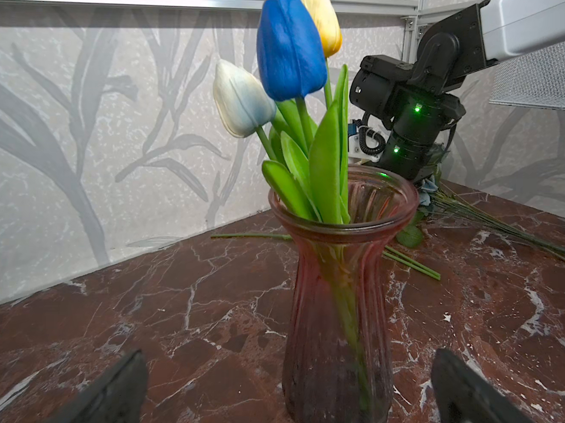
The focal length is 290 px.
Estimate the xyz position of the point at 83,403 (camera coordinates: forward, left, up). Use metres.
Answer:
(0.073, 0.049, -0.044)

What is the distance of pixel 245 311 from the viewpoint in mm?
404

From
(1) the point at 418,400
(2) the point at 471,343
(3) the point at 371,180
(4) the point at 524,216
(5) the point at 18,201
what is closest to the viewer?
(3) the point at 371,180

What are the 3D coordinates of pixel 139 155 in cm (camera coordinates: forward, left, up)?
(52.0, 25.6, 9.5)

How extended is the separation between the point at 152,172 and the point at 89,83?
0.528ft

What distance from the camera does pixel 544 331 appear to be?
347 millimetres

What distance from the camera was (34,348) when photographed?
0.37 m

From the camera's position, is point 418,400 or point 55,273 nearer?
point 418,400

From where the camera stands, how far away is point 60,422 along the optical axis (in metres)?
0.07

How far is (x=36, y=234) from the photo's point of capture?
0.48m

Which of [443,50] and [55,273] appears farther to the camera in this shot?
[55,273]

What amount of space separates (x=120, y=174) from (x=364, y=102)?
16.77 inches

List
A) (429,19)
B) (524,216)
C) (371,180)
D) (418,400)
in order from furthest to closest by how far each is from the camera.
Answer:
(429,19) → (524,216) → (418,400) → (371,180)

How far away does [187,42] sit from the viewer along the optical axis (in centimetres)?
50.0

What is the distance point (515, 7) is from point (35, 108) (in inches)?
23.78

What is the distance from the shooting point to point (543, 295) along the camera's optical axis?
393 mm

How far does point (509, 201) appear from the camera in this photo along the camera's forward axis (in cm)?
62.1

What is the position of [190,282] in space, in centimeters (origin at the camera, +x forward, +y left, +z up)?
(46.1, 14.5, -10.4)

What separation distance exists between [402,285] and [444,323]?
0.240ft

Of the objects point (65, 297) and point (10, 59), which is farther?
point (65, 297)

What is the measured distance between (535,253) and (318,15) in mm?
527

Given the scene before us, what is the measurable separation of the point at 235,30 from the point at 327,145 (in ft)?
1.63

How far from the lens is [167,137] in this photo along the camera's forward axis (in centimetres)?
53.6
